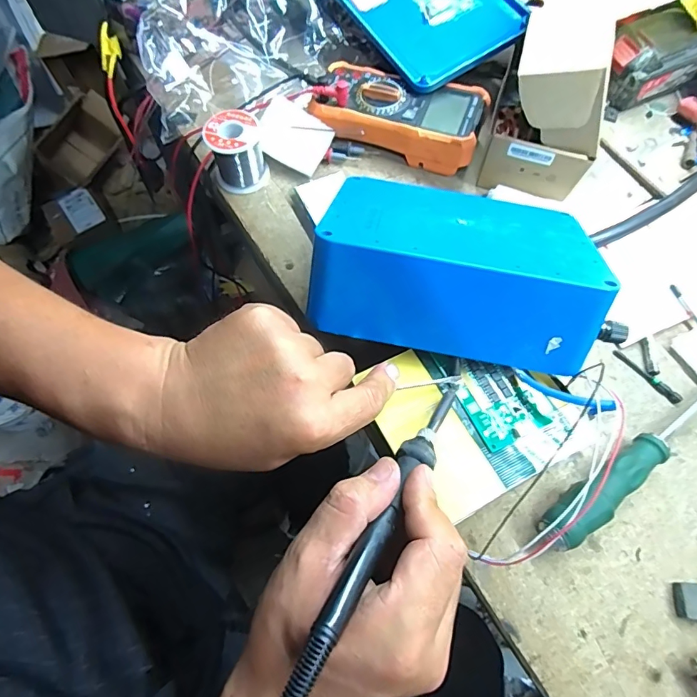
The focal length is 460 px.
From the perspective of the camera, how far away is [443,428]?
30.5 cm

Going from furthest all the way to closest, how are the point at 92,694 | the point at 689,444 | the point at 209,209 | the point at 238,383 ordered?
the point at 209,209 > the point at 689,444 > the point at 92,694 > the point at 238,383

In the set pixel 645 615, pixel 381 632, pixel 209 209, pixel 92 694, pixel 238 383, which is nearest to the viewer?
pixel 381 632

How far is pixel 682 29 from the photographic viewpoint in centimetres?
49.1

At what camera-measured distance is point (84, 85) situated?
1.214 m

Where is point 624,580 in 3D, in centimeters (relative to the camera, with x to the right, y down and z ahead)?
(20.0, 16.8, 33.0)

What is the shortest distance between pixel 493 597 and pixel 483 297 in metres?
0.213

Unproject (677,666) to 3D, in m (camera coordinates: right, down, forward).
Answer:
(0.223, 0.216, 0.309)

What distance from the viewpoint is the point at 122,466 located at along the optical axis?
20.45 inches

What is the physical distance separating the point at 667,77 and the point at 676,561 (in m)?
0.498

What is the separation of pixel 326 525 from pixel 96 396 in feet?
0.459

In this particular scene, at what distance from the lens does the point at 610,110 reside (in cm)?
52.7

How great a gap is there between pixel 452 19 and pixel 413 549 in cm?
53.1

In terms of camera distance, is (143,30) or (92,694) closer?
(92,694)

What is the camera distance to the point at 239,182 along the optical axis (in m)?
0.468

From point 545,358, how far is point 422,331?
85 mm

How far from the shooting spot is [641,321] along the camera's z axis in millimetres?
410

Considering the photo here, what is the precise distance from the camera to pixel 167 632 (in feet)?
1.108

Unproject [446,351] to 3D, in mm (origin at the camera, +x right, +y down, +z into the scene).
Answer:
(68, 2, 321)

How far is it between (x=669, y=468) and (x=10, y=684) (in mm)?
450

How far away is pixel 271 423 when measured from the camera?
239 mm

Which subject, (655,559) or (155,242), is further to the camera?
(155,242)

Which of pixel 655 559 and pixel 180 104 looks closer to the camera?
pixel 655 559
